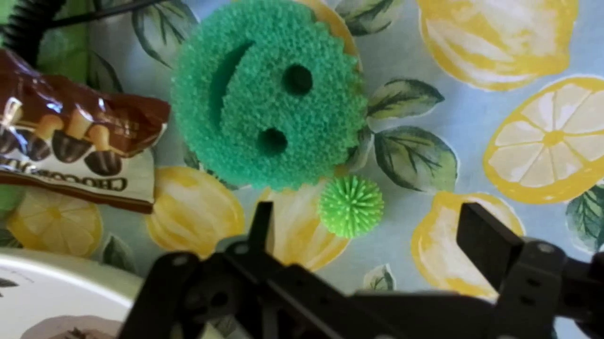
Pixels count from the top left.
[request] How wide is the small green spiky ball, so I know how far to open the claw? No need to be exact. Write numbers in words.
[reply] Thirty-seven millimetres.
[request] For the log: distance between the lemon-print tablecloth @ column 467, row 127 and the small green spiky ball @ column 351, row 206? No need to be exact. Write numbers in words.
[reply] Eighty-one millimetres.
